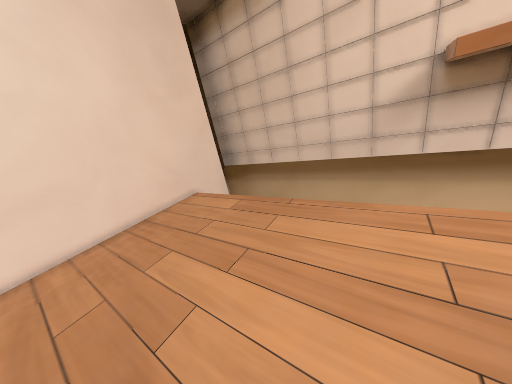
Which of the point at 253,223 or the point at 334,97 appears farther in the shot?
the point at 334,97

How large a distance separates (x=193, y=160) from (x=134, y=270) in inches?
23.58

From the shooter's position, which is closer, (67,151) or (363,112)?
(67,151)

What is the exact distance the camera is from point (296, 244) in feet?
1.358

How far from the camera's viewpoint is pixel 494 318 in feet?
0.715

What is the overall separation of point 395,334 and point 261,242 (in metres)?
0.279

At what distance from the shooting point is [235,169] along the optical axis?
1.588 metres

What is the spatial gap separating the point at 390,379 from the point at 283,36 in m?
1.155

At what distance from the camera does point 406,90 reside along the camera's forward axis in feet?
2.346

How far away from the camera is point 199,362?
9.39 inches

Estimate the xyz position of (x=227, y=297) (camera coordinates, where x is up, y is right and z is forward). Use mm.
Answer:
(-187, -51, 322)

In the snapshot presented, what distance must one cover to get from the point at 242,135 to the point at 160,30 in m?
0.629

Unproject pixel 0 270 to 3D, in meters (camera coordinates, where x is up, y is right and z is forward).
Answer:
(-0.203, -0.660, 0.468)

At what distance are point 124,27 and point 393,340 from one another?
111.2 cm

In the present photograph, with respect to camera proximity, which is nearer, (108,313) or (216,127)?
(108,313)

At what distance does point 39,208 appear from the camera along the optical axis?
51.8 cm

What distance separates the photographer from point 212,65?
113.0cm

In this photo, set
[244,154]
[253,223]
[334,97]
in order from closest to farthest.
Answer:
[253,223]
[334,97]
[244,154]

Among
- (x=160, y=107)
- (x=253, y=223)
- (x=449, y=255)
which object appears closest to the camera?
(x=449, y=255)

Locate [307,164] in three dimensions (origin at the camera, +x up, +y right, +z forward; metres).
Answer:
(0.184, 0.345, 1.215)

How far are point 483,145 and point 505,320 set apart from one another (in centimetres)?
77.4

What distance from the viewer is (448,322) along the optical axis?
22.3 cm

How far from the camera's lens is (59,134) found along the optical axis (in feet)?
1.784
